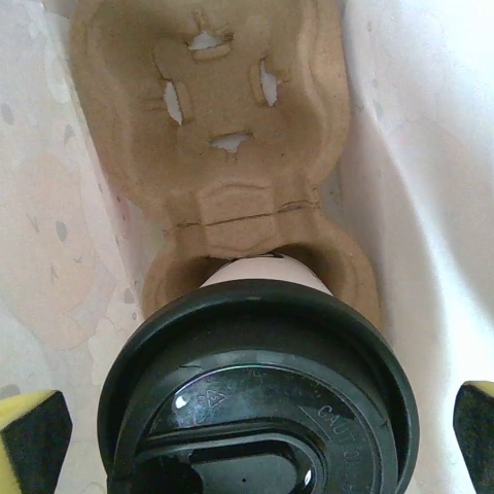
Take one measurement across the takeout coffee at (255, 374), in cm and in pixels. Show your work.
Actual size ≈ 7.6 cm
Edges: (108, 374), (404, 374)
Size in the image = 404 − 108 = 296 px
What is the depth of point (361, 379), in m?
0.094
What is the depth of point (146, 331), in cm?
9.7
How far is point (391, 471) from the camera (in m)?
0.096
